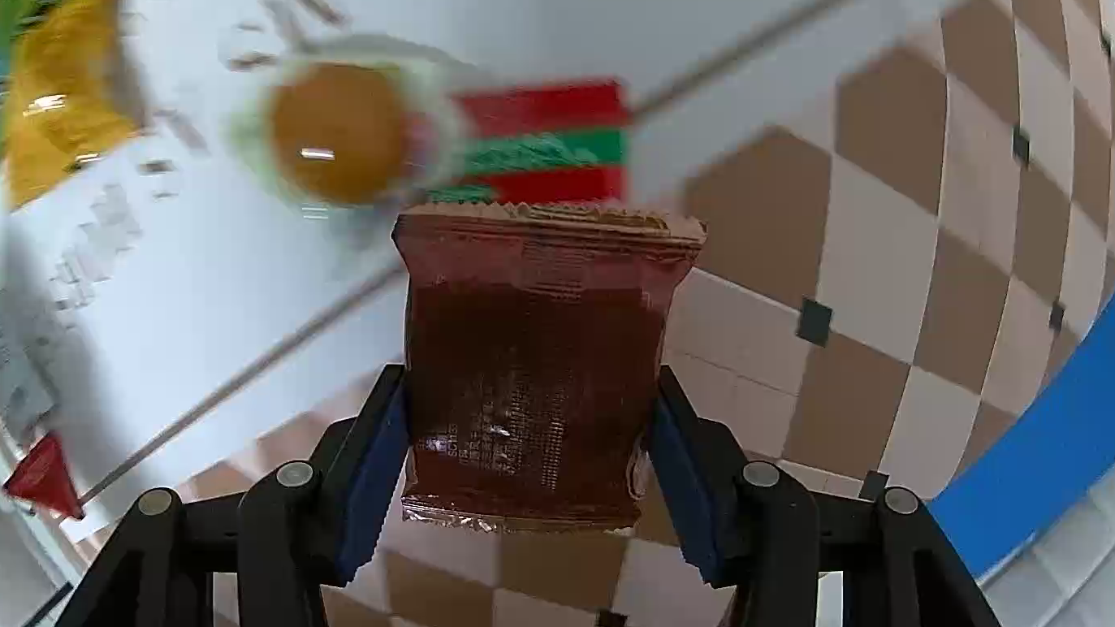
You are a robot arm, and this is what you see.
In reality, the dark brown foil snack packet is 2.1 inches wide.
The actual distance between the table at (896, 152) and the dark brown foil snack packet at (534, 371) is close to 5.3 inches.
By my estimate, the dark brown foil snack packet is 4.0 inches from the camera.
